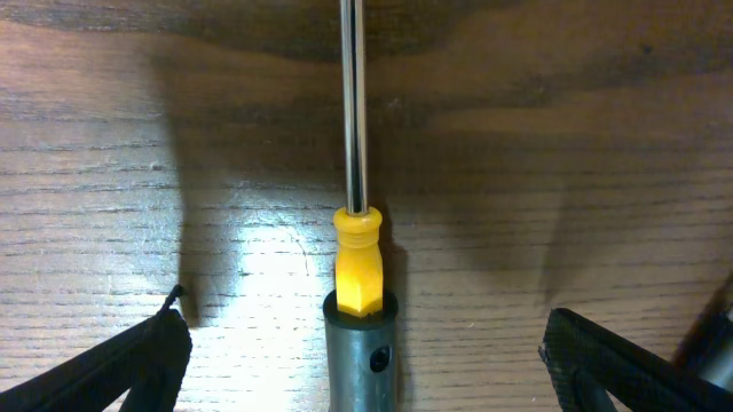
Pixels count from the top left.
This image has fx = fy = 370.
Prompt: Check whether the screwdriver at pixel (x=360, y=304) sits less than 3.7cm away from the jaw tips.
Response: yes

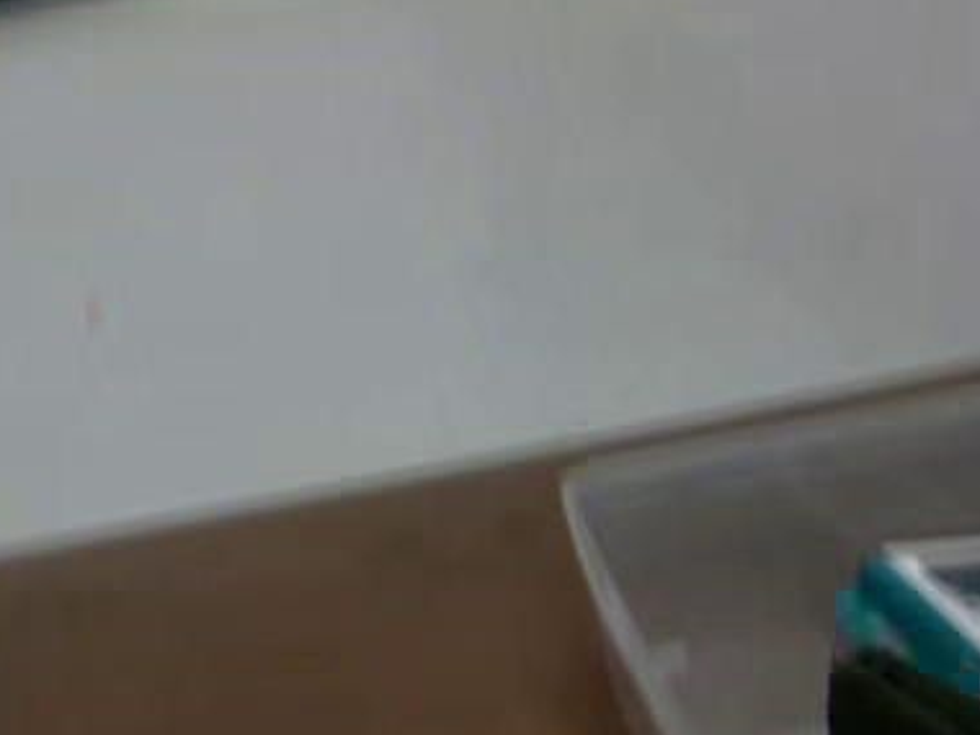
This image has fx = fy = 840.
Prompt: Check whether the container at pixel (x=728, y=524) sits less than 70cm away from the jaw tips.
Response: yes

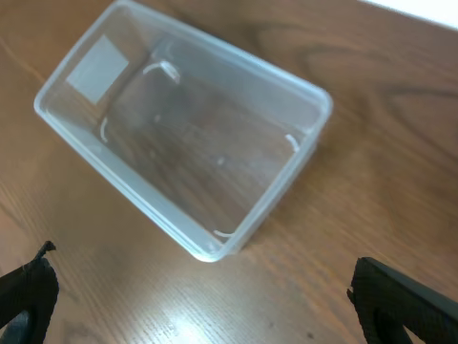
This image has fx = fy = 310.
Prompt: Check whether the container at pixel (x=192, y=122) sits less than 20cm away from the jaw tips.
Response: no

